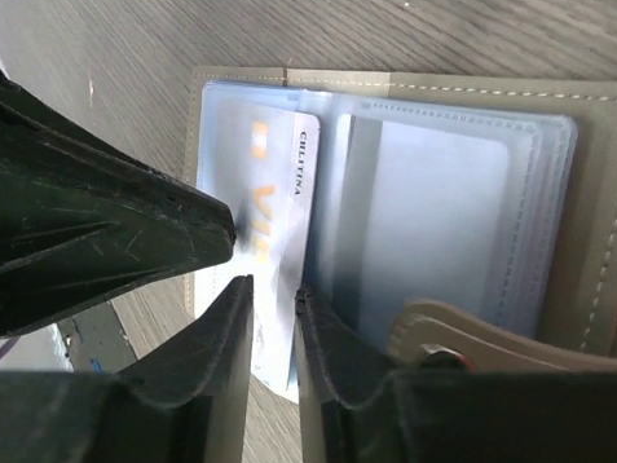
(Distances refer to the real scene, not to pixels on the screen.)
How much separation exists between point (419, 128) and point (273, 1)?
76mm

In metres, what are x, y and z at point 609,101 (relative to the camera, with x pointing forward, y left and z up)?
(0.091, -0.053, 0.023)

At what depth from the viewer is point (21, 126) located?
5.13 inches

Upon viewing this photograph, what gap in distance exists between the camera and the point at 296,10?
0.151m

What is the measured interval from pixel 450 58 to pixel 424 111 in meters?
0.013

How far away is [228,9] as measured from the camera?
0.177m

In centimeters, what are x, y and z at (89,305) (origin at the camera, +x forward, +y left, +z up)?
(15.3, 6.8, -2.3)

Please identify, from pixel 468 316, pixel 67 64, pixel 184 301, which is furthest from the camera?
pixel 67 64

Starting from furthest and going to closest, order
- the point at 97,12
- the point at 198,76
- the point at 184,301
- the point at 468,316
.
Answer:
the point at 97,12 > the point at 184,301 > the point at 198,76 > the point at 468,316

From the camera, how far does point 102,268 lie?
0.153 m

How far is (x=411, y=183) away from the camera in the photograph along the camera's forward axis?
0.115m

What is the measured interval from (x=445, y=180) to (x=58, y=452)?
0.094m

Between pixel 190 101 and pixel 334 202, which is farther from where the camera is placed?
pixel 190 101

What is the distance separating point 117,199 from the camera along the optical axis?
0.138 metres

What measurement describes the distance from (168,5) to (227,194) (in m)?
0.097

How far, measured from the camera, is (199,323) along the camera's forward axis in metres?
0.104

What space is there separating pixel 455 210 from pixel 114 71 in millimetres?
219

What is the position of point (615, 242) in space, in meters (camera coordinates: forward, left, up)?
(0.093, -0.055, -0.002)

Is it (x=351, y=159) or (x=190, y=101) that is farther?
(x=190, y=101)

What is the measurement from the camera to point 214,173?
6.90 inches

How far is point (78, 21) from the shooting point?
0.976 ft

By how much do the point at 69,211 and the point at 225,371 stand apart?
81mm

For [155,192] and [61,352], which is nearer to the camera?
[155,192]
